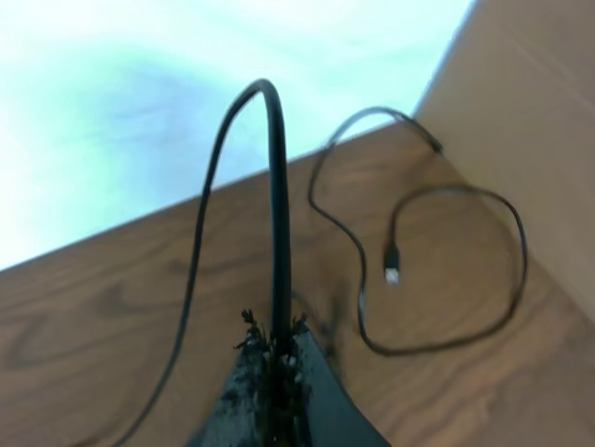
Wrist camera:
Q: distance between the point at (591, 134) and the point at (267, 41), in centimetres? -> roughly 33.3 centimetres
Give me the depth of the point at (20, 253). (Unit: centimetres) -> Maybe 38.0 centimetres.
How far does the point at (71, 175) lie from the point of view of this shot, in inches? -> Estimated at 13.0 inches.
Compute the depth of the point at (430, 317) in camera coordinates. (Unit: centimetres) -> Maybe 44.5 centimetres.
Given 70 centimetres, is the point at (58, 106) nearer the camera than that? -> yes
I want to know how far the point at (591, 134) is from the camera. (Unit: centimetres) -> Close to 41.6 centimetres.
